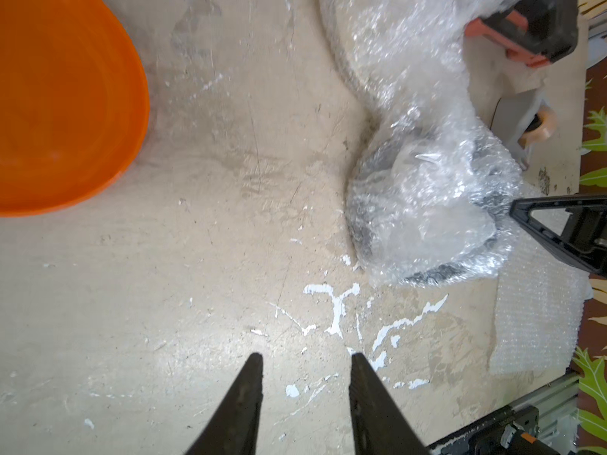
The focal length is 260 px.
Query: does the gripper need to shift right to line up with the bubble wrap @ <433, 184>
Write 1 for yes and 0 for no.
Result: 1
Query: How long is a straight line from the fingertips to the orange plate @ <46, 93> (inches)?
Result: That's about 8.7 in.
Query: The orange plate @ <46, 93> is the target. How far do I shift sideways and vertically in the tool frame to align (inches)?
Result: Shift 6.6 in left and 3.3 in up.
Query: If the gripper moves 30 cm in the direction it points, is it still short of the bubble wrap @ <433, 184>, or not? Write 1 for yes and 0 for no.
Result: 0
